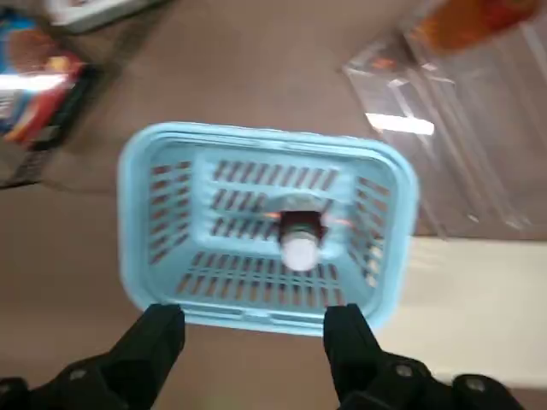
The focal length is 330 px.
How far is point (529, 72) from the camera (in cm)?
48.3
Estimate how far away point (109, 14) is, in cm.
46.2
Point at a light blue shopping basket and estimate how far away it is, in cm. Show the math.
Pixel: (137, 213)
Edges: (117, 216), (408, 243)
Size in pixels = √((408 − 117)² + (243 − 216)²) = 292 px
True size ≈ 32.5 cm
Distance from the camera = focal length × true size / size in pixels = 330 × 32.5 / 292 = 36.7 cm
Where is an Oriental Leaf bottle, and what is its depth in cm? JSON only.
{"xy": [298, 242], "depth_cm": 34.5}
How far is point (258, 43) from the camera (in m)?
0.491
